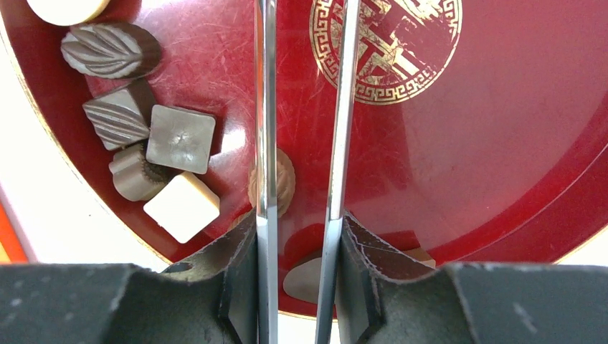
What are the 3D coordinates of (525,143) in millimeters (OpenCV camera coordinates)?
(120, -16, 165)

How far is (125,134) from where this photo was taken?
0.451 ft

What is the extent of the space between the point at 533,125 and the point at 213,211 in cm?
17.1

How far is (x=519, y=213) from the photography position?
179 millimetres

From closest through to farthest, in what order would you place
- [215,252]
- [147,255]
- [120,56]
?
[215,252]
[120,56]
[147,255]

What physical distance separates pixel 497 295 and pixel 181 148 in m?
0.132

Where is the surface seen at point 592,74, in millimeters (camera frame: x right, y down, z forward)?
(145, -49, 154)

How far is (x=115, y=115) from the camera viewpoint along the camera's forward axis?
0.134 m

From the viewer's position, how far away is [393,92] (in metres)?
0.151

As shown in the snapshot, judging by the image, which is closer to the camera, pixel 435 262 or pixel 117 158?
pixel 117 158

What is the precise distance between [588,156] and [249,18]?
0.193 m

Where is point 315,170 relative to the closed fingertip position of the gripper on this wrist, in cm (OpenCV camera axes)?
(0.8, -1.8, 1.3)

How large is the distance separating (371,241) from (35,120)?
169 millimetres

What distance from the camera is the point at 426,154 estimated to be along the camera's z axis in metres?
0.163

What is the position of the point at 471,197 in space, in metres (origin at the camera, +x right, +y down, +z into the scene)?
(0.096, 0.014, 0.174)

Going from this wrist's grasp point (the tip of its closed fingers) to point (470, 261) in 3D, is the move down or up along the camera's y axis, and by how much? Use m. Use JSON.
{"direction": "down", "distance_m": 0.036}

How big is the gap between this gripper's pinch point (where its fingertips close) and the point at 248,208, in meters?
0.034

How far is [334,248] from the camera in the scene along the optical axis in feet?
0.348

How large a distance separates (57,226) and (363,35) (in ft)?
0.626

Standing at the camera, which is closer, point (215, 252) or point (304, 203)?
point (215, 252)

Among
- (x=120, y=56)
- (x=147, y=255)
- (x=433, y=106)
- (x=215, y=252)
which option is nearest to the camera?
(x=215, y=252)

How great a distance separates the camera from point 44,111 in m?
0.124

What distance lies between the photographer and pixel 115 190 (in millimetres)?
142

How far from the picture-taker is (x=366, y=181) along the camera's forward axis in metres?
0.166

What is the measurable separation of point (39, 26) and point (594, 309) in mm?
176

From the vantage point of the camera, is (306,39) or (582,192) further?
(582,192)

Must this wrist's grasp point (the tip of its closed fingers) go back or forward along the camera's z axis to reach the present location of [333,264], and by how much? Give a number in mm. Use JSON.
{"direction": "back", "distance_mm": 42}
